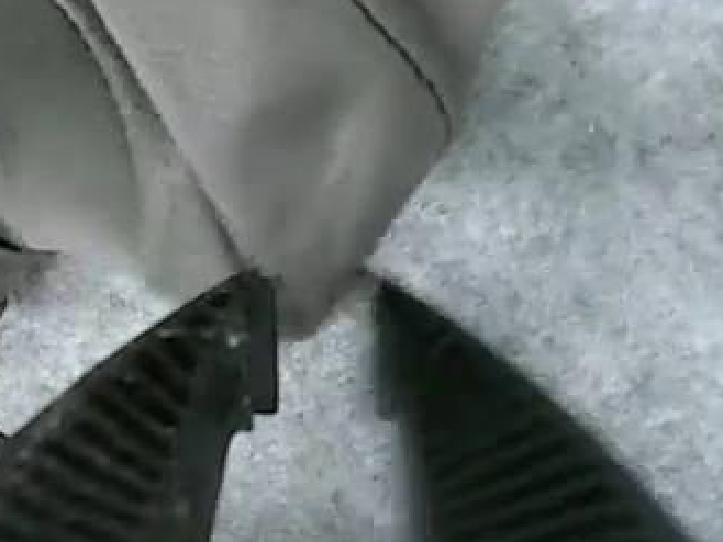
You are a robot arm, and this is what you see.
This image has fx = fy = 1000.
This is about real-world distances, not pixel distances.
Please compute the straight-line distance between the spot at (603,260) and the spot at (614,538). About 9.2 centimetres apart.
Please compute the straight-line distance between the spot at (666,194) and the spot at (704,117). About 1.6 centimetres apart.
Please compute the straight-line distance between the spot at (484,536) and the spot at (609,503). About 1.2 centimetres apart.
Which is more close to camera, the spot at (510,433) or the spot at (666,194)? The spot at (510,433) sits closer.
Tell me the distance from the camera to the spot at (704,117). The spot at (704,117) sits about 15.6 centimetres away.
